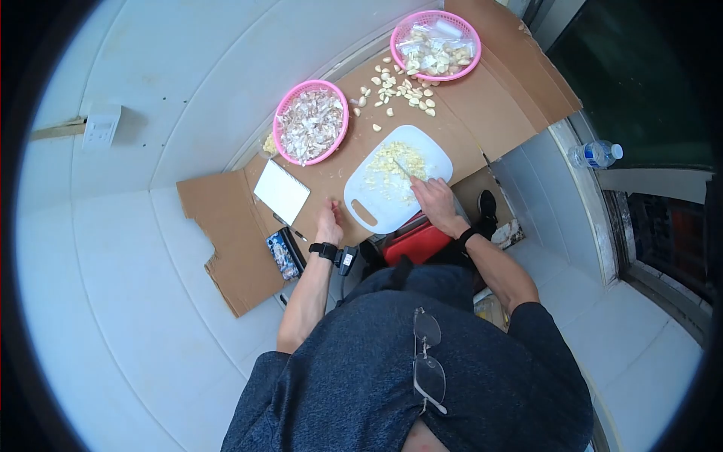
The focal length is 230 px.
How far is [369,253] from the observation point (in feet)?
4.779

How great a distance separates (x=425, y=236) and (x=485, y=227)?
54.9cm

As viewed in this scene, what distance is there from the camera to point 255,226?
0.733m

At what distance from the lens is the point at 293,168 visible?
0.713 m

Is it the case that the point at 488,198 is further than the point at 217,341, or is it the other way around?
the point at 488,198

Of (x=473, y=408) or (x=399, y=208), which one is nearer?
(x=473, y=408)

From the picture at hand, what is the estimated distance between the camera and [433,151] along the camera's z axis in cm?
58.8

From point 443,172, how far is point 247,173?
0.679 meters

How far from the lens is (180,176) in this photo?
1.740 feet

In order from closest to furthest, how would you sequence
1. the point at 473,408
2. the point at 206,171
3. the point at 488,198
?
1. the point at 473,408
2. the point at 206,171
3. the point at 488,198

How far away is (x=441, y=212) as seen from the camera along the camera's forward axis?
0.544m

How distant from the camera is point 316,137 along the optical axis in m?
0.587

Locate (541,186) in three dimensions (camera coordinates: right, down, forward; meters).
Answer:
(0.682, -0.184, 0.712)

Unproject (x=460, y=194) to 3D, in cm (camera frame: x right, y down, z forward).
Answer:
(57.4, -24.6, 136.2)

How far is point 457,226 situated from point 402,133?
11.68 inches

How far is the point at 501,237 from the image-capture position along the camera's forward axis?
1.311m

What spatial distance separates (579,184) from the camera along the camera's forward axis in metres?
0.450

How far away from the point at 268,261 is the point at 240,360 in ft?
1.147

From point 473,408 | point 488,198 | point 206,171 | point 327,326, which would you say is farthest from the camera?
point 488,198

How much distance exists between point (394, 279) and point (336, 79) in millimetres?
638

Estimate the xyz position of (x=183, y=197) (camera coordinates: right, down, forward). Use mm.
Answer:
(-579, -113, 545)

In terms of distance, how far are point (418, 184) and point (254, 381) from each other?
526mm

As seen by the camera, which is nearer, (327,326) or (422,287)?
(327,326)
